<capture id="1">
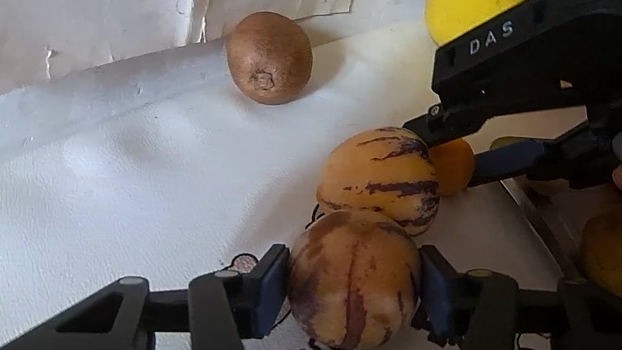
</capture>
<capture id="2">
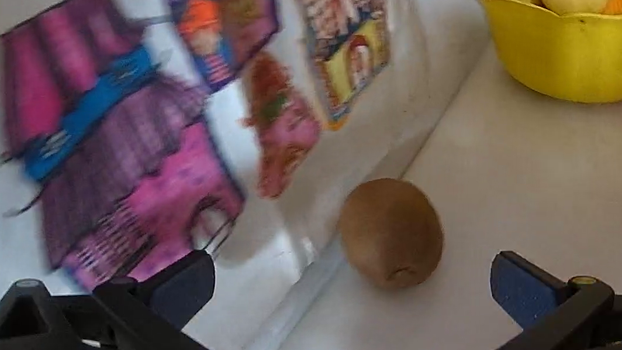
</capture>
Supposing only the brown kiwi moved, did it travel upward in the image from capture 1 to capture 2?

No

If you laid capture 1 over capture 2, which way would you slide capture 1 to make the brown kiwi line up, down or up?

Down

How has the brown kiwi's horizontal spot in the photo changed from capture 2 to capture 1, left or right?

Left

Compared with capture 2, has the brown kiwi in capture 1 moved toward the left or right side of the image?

Left

